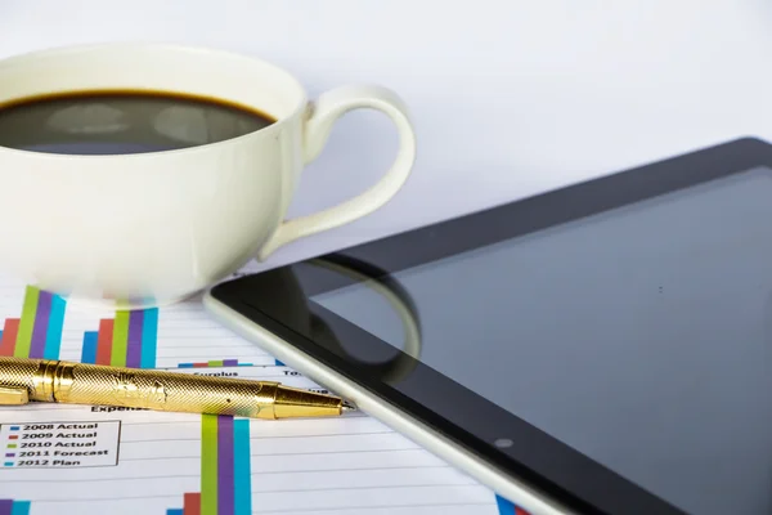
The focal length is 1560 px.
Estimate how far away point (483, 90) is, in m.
0.484
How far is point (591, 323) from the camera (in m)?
0.394
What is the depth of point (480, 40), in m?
0.475
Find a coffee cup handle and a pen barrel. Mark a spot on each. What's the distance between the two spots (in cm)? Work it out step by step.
Coffee cup handle: pixel (318, 142), depth ≈ 40.3 cm
Pen barrel: pixel (162, 392), depth ≈ 36.2 cm
Offset in the image plane ≈ 7.0 cm
Depth offset = 40.3 − 36.2 = 4.1 cm
Distance = √(offset in the image plane² + depth offset²) = √(7.0² + 4.1²) = 8.1 cm
